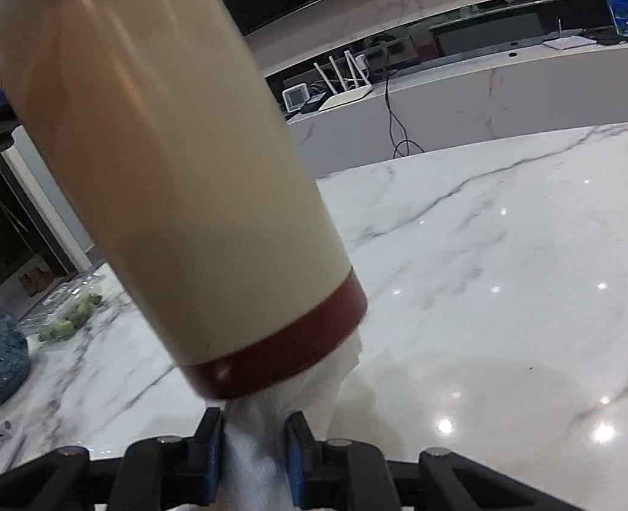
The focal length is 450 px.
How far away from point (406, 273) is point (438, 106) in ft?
4.215

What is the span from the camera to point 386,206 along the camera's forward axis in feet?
1.381

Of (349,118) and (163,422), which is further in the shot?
(349,118)

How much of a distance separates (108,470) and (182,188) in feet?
0.239

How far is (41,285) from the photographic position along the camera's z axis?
2860mm

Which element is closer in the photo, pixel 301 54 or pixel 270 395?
pixel 270 395

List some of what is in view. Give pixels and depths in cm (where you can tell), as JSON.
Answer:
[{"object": "clear bag", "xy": [70, 322]}, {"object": "white marble table", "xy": [535, 280], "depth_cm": 24.7}, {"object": "white cloth", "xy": [258, 473], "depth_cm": 11.2}]

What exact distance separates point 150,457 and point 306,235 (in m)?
0.077

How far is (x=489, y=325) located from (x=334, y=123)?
1.500 m

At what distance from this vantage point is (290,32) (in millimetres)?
1782

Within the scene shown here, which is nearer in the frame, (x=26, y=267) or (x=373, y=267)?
(x=373, y=267)

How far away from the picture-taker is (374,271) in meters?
0.330

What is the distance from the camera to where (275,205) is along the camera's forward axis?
0.127 metres

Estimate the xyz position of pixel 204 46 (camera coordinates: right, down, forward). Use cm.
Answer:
(-2.9, -5.9, 11.5)

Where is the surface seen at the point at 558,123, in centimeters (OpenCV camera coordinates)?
(79.2, -44.1, 126.7)

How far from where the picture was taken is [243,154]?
0.122 metres

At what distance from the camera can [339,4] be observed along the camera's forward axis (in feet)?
5.307

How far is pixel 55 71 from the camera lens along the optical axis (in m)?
0.107
